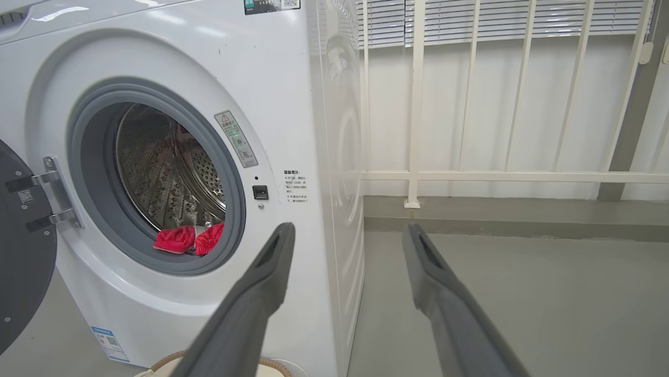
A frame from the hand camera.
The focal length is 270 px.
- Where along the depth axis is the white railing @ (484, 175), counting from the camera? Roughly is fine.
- Roughly 124 centimeters
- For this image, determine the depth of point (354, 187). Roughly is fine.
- Roughly 66 centimeters
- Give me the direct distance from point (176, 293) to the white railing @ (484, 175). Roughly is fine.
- Roughly 126 centimeters
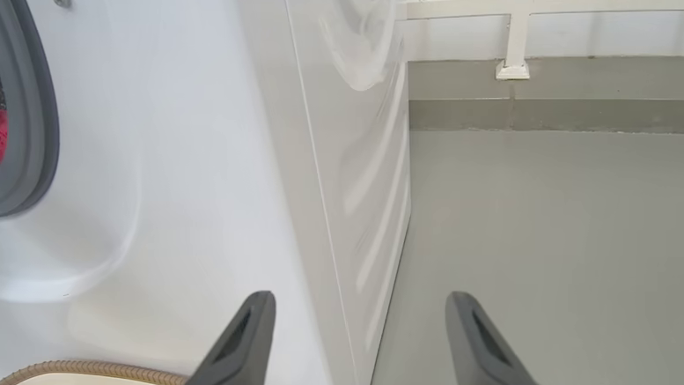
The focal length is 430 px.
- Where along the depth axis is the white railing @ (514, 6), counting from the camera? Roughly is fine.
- Roughly 104 centimeters
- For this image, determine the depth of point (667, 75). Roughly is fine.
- Roughly 100 centimeters
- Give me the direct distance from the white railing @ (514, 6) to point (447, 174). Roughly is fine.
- Roughly 43 centimeters
